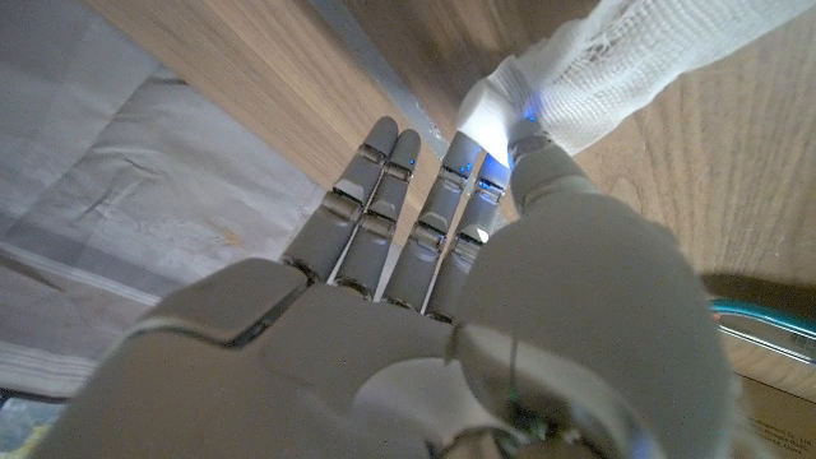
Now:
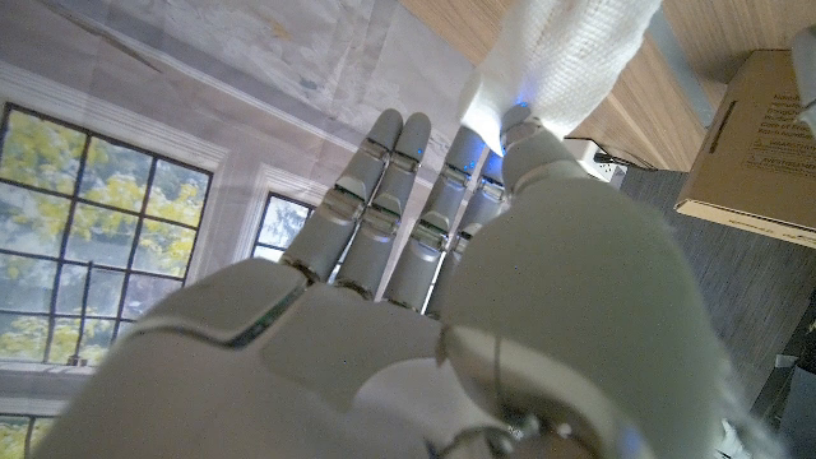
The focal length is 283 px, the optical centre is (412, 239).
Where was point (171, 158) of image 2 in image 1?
[32, 393]
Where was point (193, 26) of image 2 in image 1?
[128, 239]
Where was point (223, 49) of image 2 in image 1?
[160, 259]
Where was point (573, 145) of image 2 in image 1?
hidden
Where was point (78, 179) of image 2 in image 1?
out of view
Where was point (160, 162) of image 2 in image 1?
[10, 401]
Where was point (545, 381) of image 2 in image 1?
moved
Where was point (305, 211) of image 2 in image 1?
hidden
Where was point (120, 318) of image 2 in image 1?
out of view
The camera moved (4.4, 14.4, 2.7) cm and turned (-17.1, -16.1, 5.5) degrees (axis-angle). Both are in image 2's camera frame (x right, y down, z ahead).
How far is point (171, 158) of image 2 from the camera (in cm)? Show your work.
Same point in image 1: (32, 393)
Lens distortion: small, but non-square pixels can throw off triangulation
Depth by eye ~ 32.3 cm
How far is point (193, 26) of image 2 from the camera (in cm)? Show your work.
Same point in image 1: (128, 239)
Lens distortion: small, but non-square pixels can throw off triangulation
Depth by eye ~ 30.7 cm
